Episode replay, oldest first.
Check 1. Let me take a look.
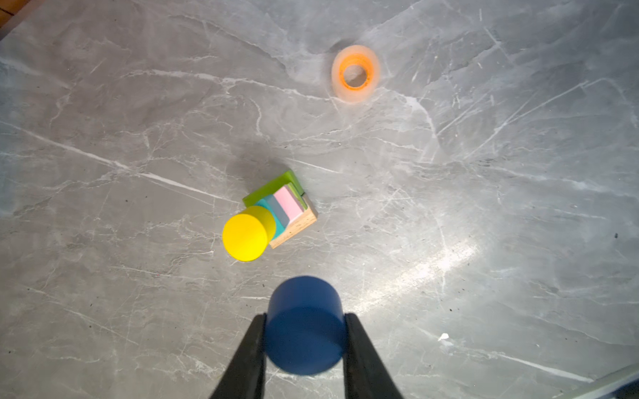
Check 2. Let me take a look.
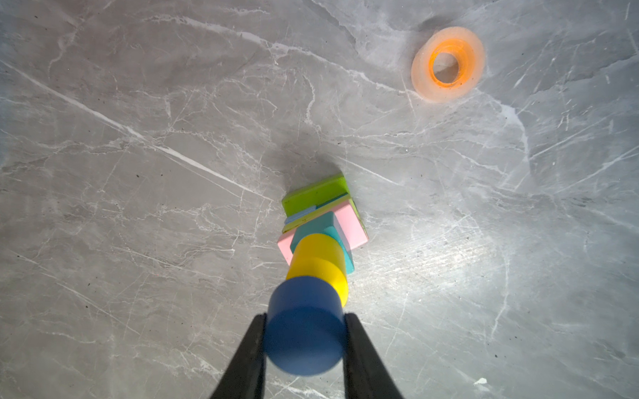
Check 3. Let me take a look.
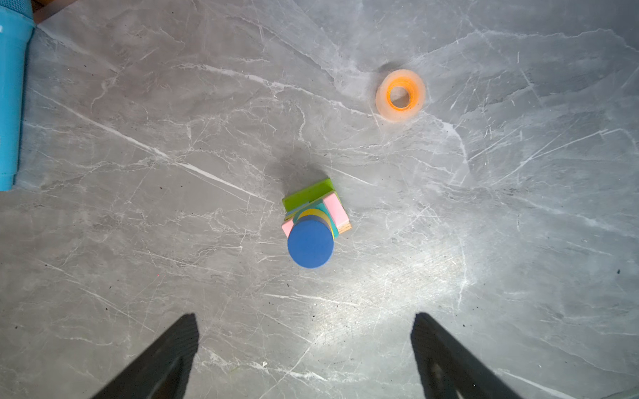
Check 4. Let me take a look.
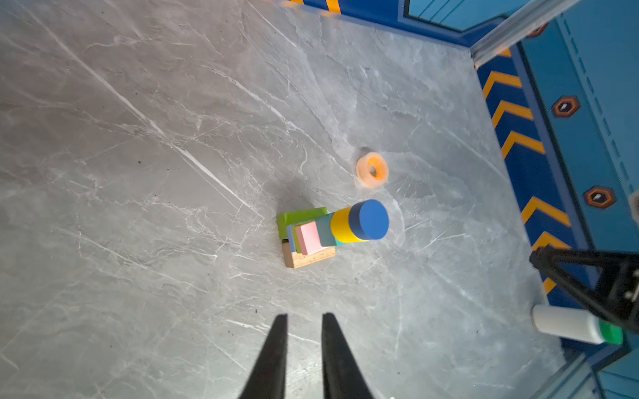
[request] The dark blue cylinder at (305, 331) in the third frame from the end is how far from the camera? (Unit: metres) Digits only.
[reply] 0.082
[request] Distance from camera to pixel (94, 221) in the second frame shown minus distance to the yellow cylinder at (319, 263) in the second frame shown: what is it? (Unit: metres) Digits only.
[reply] 0.154
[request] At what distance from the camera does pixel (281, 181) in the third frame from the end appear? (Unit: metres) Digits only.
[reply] 0.243
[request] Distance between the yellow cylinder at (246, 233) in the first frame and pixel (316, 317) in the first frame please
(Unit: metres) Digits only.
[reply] 0.086
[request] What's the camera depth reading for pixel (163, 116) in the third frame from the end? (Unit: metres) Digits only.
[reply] 0.234
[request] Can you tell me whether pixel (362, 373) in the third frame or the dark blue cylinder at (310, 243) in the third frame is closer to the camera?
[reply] dark blue cylinder at (310, 243) in the third frame
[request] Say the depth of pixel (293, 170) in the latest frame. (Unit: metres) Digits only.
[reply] 0.338
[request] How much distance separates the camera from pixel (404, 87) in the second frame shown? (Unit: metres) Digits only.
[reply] 0.220
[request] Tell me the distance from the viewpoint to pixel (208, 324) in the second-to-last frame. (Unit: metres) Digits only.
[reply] 0.323
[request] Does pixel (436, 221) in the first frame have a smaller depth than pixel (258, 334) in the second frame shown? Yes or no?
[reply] No.
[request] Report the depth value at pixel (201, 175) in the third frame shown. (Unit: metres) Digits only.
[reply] 0.302
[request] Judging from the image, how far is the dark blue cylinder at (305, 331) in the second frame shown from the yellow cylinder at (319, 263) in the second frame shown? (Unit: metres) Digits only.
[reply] 0.030
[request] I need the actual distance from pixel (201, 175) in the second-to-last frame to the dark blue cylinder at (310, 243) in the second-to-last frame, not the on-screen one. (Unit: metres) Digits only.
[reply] 0.215
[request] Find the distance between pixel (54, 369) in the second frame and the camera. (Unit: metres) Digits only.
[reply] 0.311
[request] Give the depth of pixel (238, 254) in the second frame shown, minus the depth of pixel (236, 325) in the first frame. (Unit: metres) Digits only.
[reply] -0.052
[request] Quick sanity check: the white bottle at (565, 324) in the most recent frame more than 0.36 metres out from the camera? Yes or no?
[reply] Yes.
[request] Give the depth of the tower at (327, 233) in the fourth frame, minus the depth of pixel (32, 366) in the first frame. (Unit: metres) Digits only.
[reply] -0.099
